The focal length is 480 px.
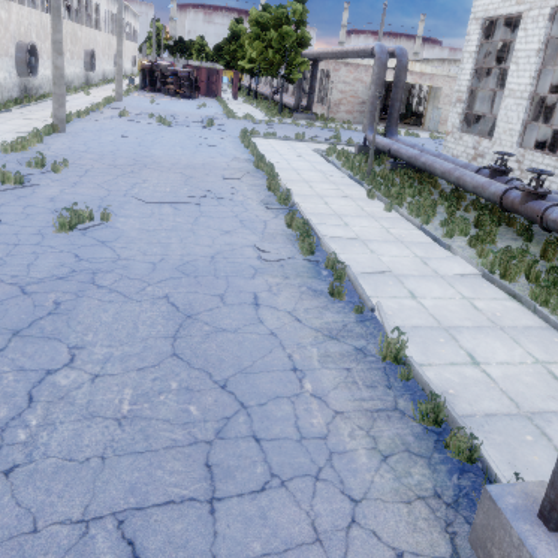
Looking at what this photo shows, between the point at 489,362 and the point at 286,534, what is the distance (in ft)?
13.2

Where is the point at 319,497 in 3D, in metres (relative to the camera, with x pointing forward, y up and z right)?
(4.44, -1.89, 0.37)

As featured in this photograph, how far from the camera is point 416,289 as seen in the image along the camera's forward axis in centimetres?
882

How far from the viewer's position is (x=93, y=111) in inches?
1062

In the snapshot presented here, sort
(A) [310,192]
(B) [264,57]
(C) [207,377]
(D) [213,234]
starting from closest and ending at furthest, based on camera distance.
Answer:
1. (C) [207,377]
2. (D) [213,234]
3. (A) [310,192]
4. (B) [264,57]

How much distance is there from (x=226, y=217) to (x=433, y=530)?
28.2 feet

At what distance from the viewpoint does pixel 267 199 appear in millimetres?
13294

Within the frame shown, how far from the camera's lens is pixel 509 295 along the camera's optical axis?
354 inches

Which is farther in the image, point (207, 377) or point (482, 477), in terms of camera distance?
point (207, 377)

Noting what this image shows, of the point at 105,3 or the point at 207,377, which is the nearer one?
the point at 207,377

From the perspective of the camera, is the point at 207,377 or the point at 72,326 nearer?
the point at 207,377

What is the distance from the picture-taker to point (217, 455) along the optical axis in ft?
15.6

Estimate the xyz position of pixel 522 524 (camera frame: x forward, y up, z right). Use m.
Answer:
(3.63, -1.75, 1.78)

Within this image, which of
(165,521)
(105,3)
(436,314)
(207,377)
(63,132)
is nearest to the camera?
(165,521)

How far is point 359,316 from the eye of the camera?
7.62m

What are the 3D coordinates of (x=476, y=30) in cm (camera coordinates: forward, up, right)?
(2059, 1146, 913)

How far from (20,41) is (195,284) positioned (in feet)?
86.4

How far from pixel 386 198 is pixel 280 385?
35.1ft

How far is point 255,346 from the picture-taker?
6.54 metres

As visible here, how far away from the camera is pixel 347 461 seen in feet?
15.9

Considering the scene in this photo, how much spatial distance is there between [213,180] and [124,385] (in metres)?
10.4

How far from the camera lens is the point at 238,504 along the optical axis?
429 centimetres

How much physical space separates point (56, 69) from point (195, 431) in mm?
18970
